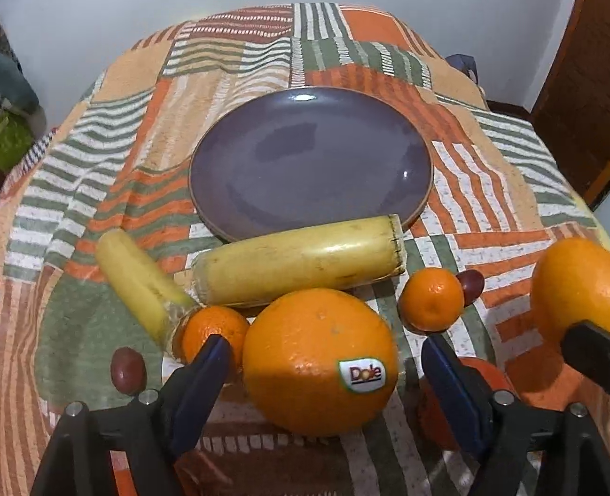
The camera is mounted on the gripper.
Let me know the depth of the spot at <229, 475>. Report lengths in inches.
4.0 inches.
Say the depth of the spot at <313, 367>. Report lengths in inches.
3.8 inches.
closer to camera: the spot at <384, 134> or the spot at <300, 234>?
The spot at <300, 234>.
